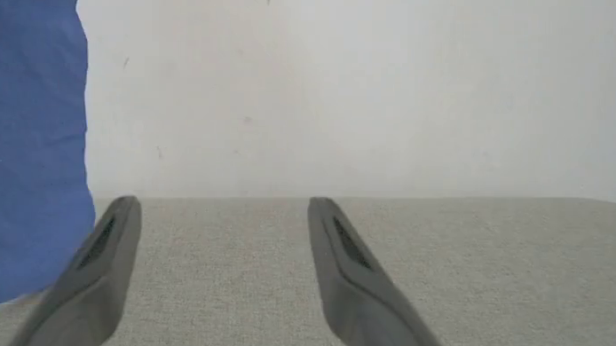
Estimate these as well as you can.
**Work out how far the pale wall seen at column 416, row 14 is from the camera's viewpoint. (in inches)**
21.6 in.

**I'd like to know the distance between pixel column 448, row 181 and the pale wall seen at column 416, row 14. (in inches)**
8.8 in.

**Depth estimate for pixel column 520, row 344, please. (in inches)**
12.0 in.

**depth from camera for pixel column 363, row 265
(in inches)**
3.7 in.

